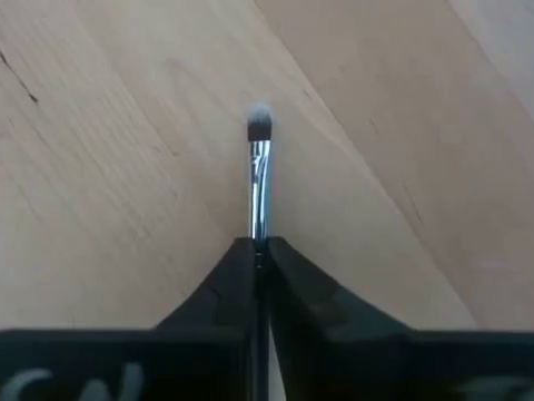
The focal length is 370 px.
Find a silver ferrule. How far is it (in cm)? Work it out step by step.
Pixel: (261, 145)
Opposite edges: (259, 140), (259, 252)
Span in the image = 252 − 140 = 112 px
Physical span ≈ 2.9 cm
Depth = focal length × physical span / span in the image = 370 × 2.9 / 112 = 9.6 cm
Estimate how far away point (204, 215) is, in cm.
9.5
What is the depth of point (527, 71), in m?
0.090
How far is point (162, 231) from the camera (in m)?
0.095
